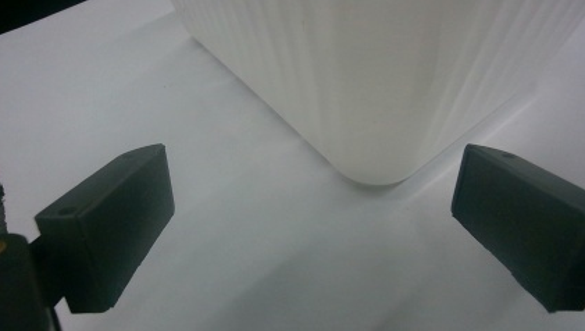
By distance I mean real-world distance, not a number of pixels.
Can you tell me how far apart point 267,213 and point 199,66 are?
142mm

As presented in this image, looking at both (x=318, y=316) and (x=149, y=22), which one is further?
(x=149, y=22)

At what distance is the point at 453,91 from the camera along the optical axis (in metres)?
0.096

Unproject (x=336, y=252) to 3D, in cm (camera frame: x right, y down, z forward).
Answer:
(1.9, 3.6, 12.6)

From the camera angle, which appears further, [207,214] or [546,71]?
[546,71]

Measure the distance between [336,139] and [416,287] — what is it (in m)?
0.063

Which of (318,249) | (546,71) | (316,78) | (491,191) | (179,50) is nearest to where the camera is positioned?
(491,191)

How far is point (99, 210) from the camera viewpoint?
64 mm

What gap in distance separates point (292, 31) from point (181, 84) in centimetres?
14.4

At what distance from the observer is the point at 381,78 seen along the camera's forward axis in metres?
0.083

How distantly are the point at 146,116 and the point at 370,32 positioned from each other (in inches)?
6.78

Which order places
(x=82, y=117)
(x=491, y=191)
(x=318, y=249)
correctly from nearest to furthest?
(x=491, y=191), (x=318, y=249), (x=82, y=117)

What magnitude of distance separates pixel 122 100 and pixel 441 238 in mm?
218

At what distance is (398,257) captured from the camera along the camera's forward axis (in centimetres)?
12.0

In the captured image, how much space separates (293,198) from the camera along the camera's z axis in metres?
0.145

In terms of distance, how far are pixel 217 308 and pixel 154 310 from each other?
0.087 ft

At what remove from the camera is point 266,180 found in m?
0.154

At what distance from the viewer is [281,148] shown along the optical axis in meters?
0.165

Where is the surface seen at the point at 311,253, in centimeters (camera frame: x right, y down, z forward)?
(0.8, 3.7, 12.7)

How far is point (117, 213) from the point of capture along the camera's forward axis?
0.228 feet

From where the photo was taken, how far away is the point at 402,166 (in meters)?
0.119

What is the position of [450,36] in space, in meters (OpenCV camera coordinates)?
(0.040, -0.032, 0.075)

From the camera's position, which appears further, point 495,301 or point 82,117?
point 82,117
